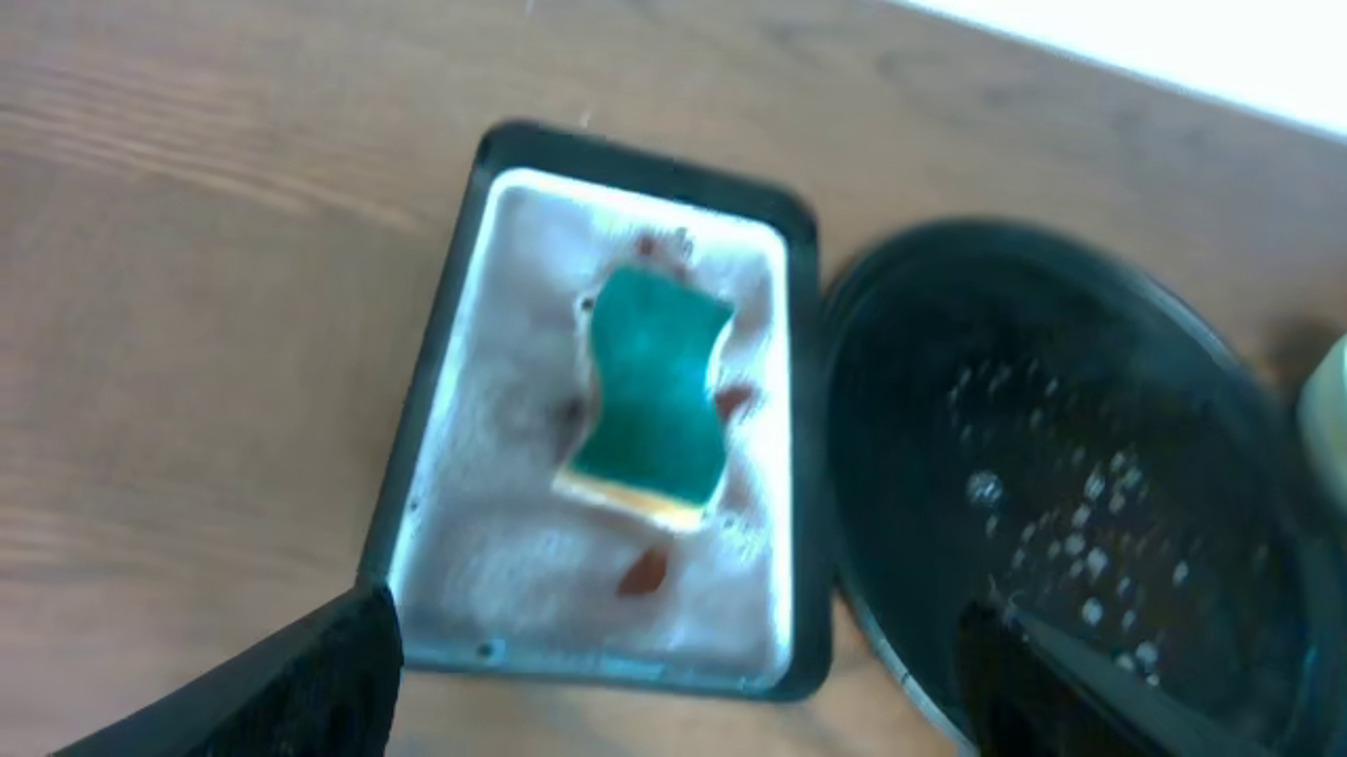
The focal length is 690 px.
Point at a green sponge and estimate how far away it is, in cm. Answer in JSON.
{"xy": [647, 463], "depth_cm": 30.2}
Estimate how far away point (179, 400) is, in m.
0.291
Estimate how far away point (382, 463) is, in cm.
30.2
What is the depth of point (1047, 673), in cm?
7.3
